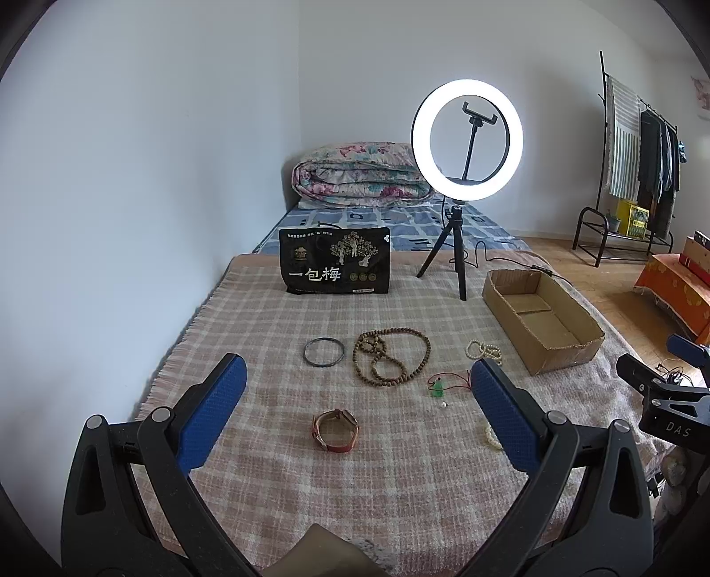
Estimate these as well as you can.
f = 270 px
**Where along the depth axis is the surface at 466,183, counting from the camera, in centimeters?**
50.8

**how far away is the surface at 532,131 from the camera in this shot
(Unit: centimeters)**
148.6

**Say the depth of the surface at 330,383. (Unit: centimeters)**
38.1

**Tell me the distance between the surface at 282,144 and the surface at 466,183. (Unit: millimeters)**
1004

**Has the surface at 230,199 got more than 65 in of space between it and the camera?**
no

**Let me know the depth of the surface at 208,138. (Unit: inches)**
21.4

